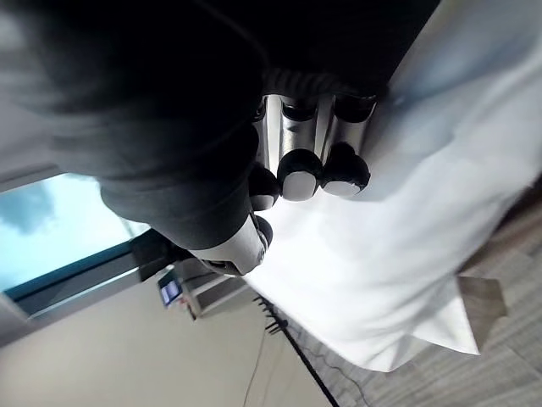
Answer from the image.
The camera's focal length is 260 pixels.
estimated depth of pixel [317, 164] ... 0.120 meters
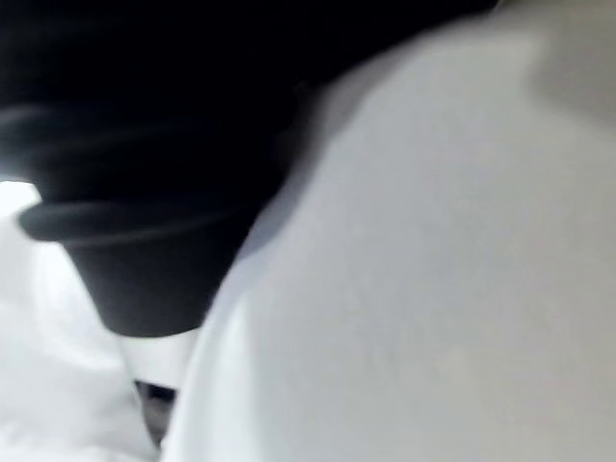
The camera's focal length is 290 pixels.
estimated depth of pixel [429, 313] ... 0.042 meters
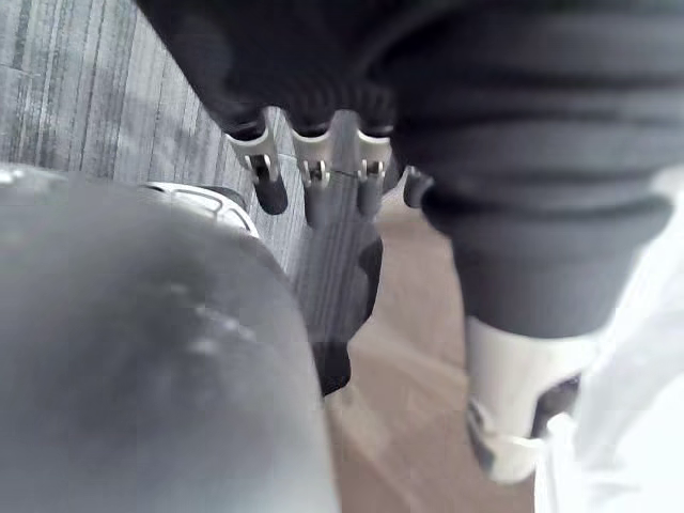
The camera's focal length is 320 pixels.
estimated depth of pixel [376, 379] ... 0.511 meters
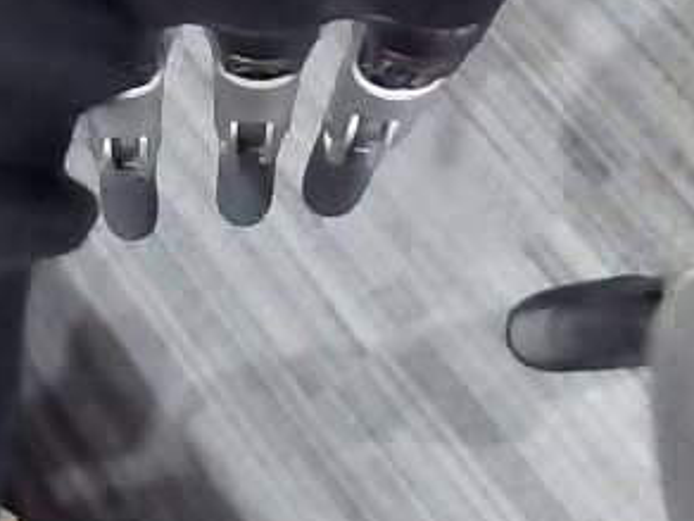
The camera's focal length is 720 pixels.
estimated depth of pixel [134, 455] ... 0.633 meters
